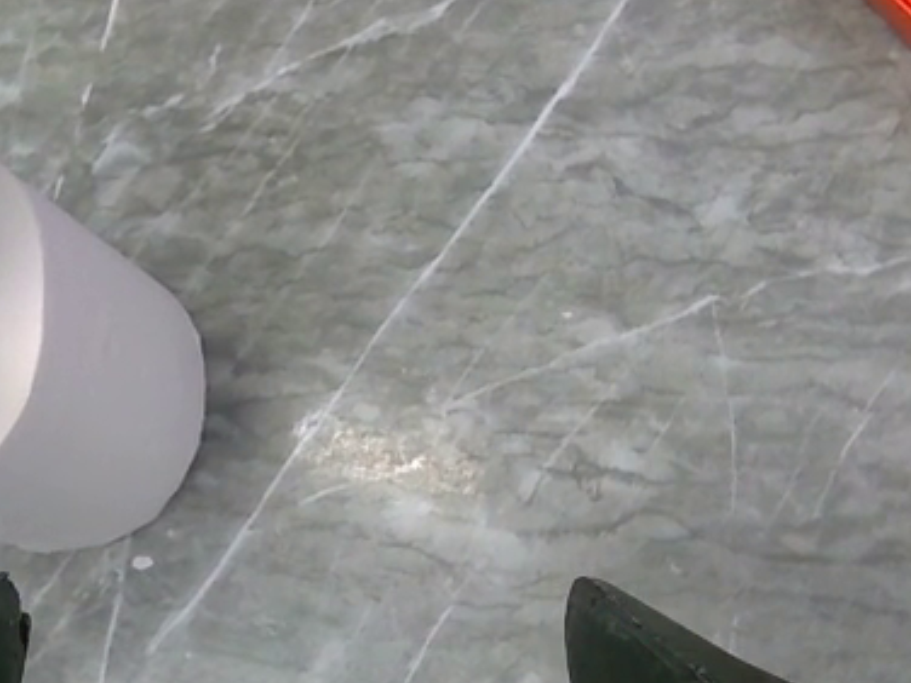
What's the z-distance of the roll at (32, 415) from the camera?
a) 25.6 cm
b) 45.3 cm
a
In this wrist-cam shot, is the roll right of the fingers?
a) No
b) Yes
a
